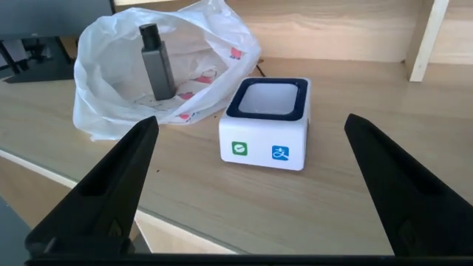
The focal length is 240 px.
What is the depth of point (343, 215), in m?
0.227
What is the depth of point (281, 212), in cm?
23.9
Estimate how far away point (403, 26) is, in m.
0.472
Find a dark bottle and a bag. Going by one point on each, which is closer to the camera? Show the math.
Dark bottle: at (153, 51), depth ≈ 44.4 cm
Bag: at (212, 45), depth ≈ 49.6 cm
Compare the depths: 44.4 < 49.6
Closer to the camera: dark bottle
